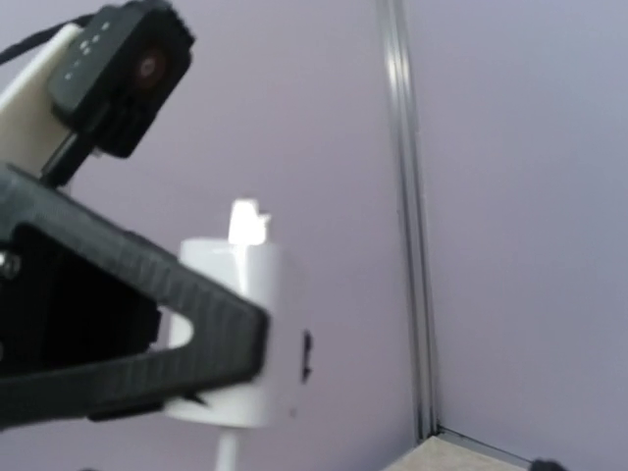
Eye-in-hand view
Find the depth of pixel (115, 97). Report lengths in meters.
roughly 0.152 m
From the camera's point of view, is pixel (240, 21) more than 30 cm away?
yep
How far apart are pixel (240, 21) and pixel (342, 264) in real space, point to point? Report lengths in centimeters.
roughly 35.6 cm
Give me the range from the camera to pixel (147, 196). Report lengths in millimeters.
roughly 517 mm
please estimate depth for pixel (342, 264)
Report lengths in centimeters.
roughly 71.2 cm
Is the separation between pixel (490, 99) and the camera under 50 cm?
nope
